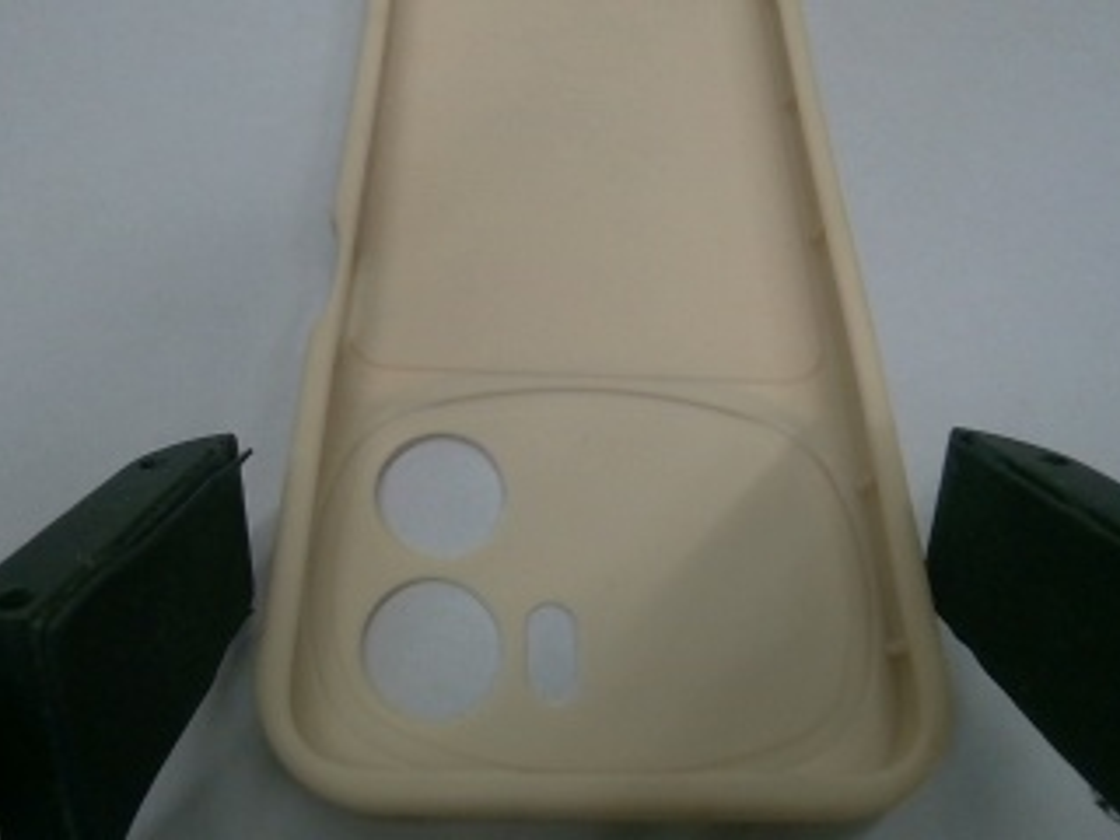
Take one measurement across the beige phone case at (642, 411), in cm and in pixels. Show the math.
Physical span ≈ 7.4 cm
Edge pixels: (302, 411), (890, 411)
Apparent span = 890 - 302 = 588 px
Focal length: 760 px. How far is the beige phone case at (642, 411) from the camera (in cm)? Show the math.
Depth = focal length * physical span / apparent span = 760 * 7.4 / 588 = 9.6 cm
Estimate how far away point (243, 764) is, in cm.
8.3
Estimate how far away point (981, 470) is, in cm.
7.7
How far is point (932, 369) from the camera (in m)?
0.12
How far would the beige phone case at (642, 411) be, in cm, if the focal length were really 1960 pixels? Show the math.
Depth = focal length * physical span / apparent span = 1960 * 7.4 / 588 = 24.7 cm
